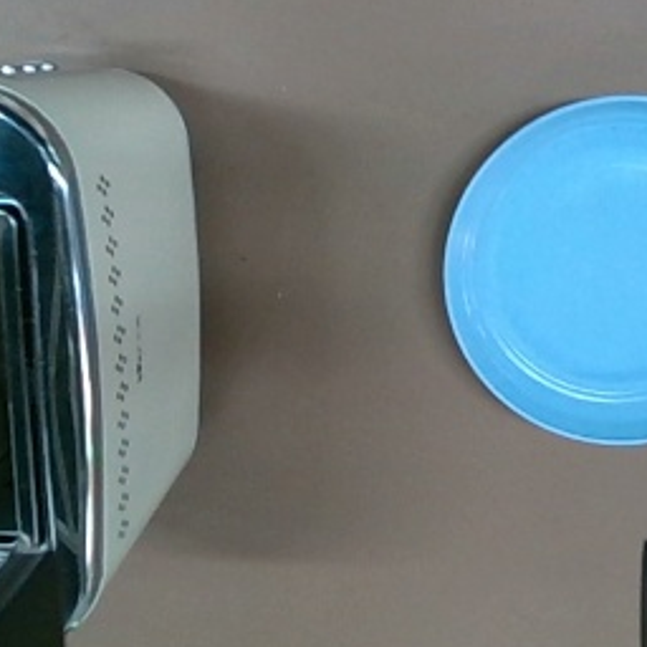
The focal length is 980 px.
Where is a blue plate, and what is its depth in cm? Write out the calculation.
Pixel: (628, 243)
Edges: (625, 97), (625, 443)
Apparent size = 443 - 97 = 346 px
Actual size ≈ 19.8 cm
Depth = focal length * actual size / apparent size = 980 * 19.8 / 346 = 56.1 cm
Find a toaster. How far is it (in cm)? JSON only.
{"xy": [11, 198], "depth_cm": 38.3}
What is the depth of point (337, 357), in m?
0.579
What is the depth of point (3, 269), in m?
0.391
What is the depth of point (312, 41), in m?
0.548
